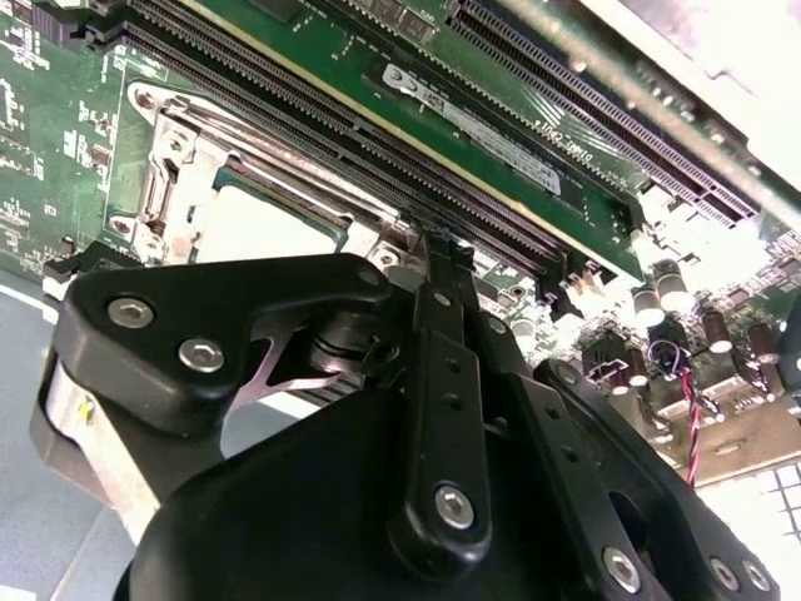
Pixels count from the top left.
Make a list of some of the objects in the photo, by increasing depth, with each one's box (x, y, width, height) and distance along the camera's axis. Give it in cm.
1. green RAM stick: [181, 0, 465, 278]; 9.7 cm
2. green computer motherboard: [0, 0, 801, 363]; 11.8 cm
3. red and black cable: [680, 368, 21, 120]; 15.2 cm

